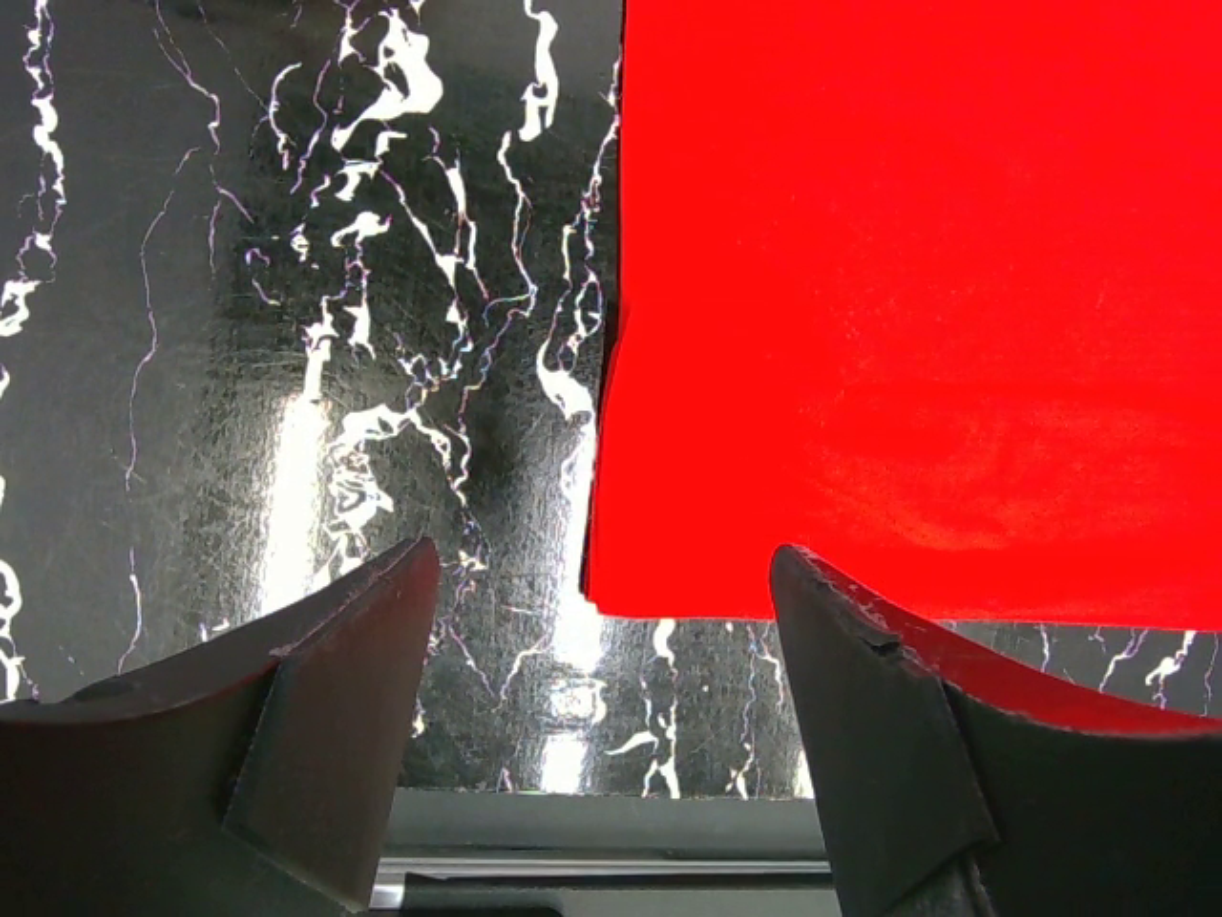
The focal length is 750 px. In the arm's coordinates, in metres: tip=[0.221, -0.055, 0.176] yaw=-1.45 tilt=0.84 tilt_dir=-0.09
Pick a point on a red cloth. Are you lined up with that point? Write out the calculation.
Red cloth: pixel (919, 352)
Spot straight below the gripper: (518, 492)
Gap right in the picture: about 0.185 m
Gap up in the picture: about 0.063 m
Picture right, in the arm's axes = (cos(yaw), sin(yaw)) = (cos(-1.45), sin(-1.45)) = (0.121, -0.993)
Picture up, in the arm's axes = (-sin(yaw), cos(yaw)) = (0.993, 0.121)
Move = gap right * picture right + gap up * picture up = 0.185 * (0.121, -0.993) + 0.063 * (0.993, 0.121) = (0.085, -0.176) m
Target = tip + move = (0.221, -0.055) + (0.085, -0.176) = (0.306, -0.231) m
Length of the move = sqrt(0.085^2 + (-0.176)^2) = 0.195 m
Lined up (within 0.02 m)? 0.195 >= 0.02, so no
